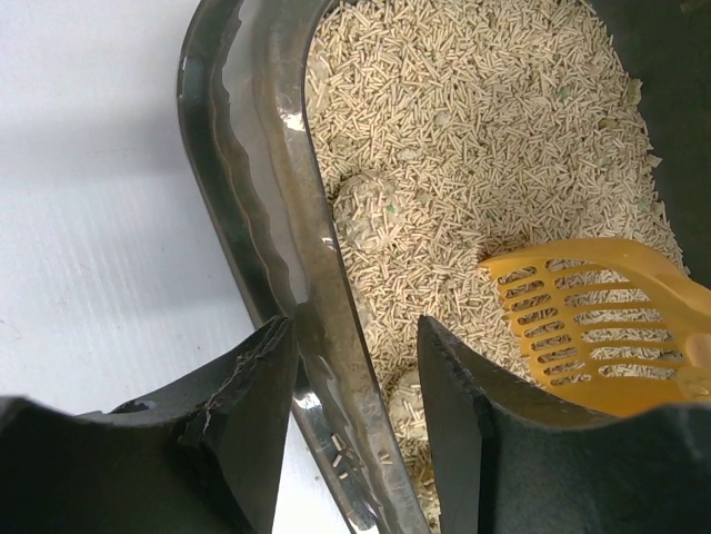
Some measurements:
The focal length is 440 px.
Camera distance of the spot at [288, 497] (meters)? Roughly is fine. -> 0.24 m
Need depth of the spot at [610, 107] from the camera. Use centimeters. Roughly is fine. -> 24 cm
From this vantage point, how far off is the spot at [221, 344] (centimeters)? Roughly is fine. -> 22 cm
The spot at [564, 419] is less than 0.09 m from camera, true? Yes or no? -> yes
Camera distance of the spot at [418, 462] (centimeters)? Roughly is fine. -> 22 cm
